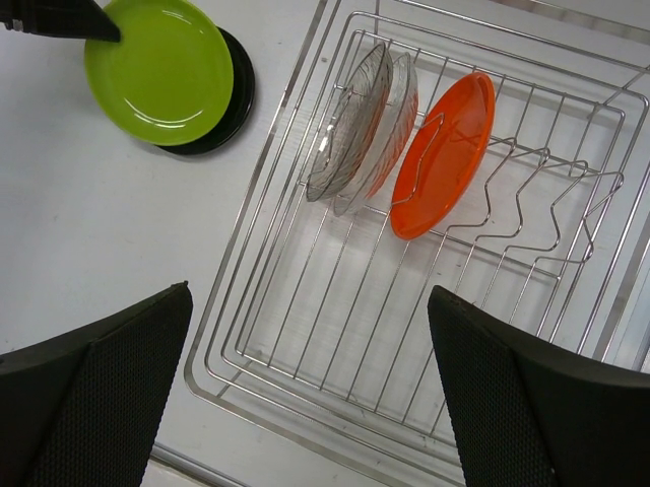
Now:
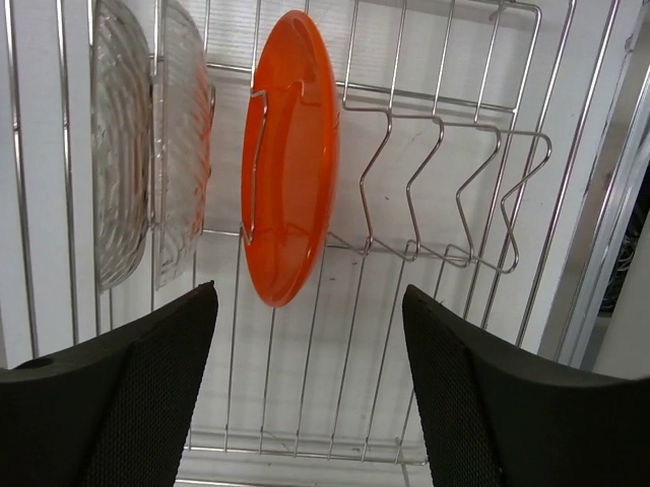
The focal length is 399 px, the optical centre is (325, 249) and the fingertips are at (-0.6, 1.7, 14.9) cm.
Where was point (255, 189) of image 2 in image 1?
[419, 168]
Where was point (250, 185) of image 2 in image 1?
[416, 167]
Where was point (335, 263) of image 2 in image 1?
[445, 261]
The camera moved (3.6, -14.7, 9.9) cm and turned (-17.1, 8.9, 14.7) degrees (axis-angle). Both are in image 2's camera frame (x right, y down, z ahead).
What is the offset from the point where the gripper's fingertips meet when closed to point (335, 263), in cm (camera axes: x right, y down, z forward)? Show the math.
Match in image 1: (445, 261)
Lens distortion: small
Corrected for the turn = (445, 261) rotated by (17.1, -8.9, -14.7) degrees = (368, 118)
Parallax in y = 118 - 263 = -145 px
Pixels from centre = 118 - 249 = -131 px
Depth = (focal length · move down - pixels from centre · move ahead) / parallax = (399 · (-14.7) - (-131) · 9.9) / (-145) = (-5865.3 - (-1296.9)) / (-145) = -4568.4 / (-145) = 31.5 cm
Right of the camera = (x - centre x) · depth / focal length = (335 - 325) · 31.5 / 399 = 0.8 cm
Down from the camera = (y - centre y) · depth / focal length = (263 - 249) · 31.5 / 399 = 1.1 cm
From the fingertips = (right, down, depth) - fingertips = (0.8, 1.1, 31.5) - (-0.6, 1.7, 14.9) = (1.4, -0.6, 16.6) cm
Would the fingertips close on that exact spot? no
